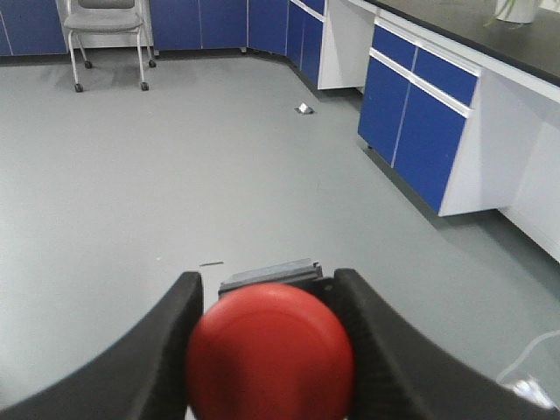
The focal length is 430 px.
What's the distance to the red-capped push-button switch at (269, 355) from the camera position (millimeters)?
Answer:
Approximately 90 mm
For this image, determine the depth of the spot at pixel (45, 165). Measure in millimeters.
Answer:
Approximately 2145 mm
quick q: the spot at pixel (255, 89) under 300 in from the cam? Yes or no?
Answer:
Yes
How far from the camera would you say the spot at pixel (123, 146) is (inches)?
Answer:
Approximately 91.8 in
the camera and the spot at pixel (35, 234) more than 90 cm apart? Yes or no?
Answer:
Yes
